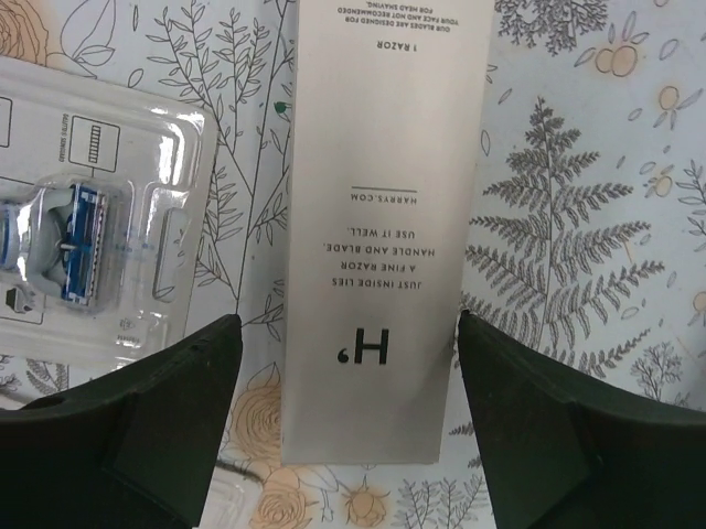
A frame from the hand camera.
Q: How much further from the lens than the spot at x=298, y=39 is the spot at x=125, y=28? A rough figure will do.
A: by 26 millimetres
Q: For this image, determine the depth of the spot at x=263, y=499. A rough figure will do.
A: The spot at x=263, y=499 sits about 186 millimetres away.
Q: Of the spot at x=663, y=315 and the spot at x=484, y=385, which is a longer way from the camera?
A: That would be the spot at x=663, y=315.
